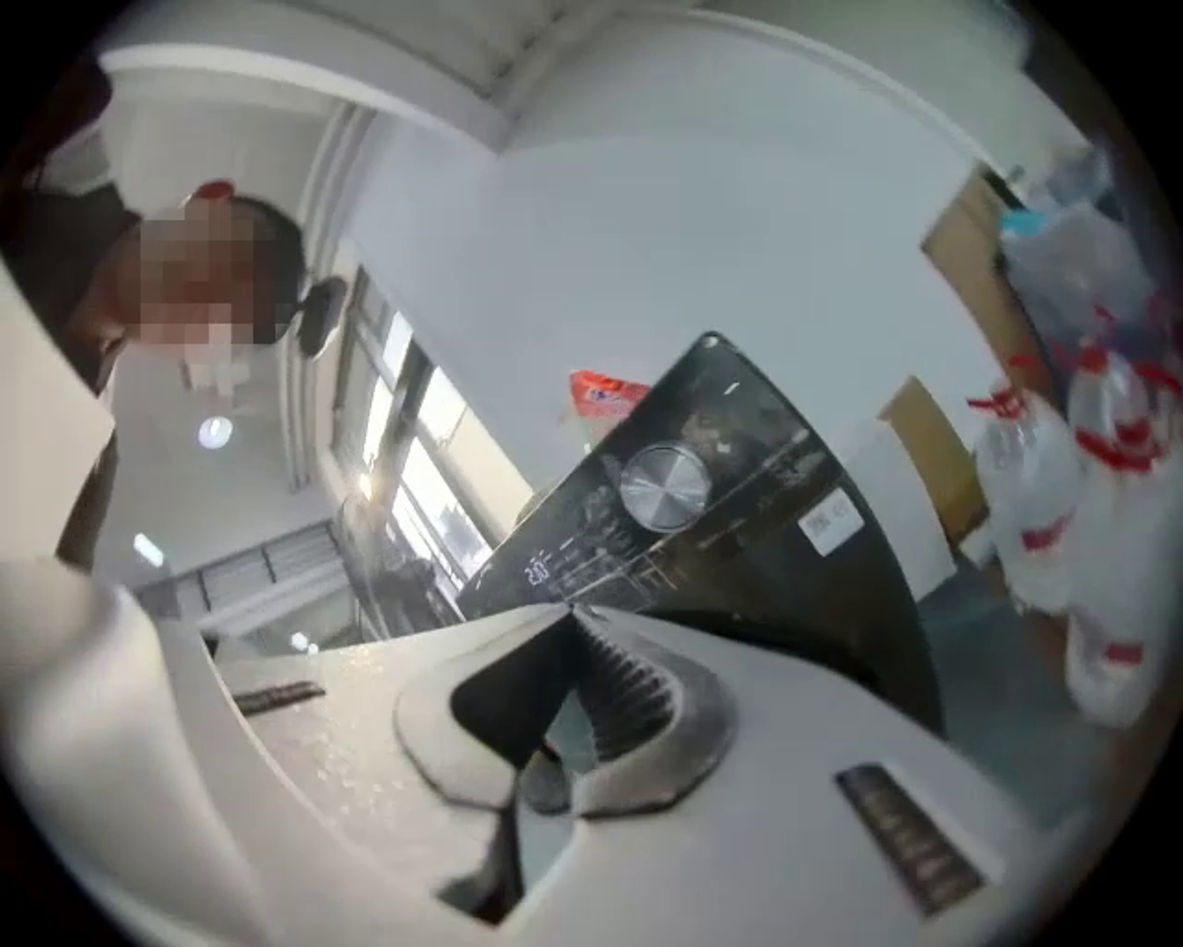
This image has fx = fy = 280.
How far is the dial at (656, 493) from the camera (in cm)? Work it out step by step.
Actual size ≈ 6.6 cm
Endpoints: (631, 514), (699, 459)
Apparent size = sqrt((699 - 631)^2 + (514 - 459)^2) = 87 px
Distance = focal length * actual size / apparent size = 280 * 6.6 / 87 = 21.2 cm
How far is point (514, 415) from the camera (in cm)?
125.6
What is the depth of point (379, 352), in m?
2.43
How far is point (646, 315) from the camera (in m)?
0.86
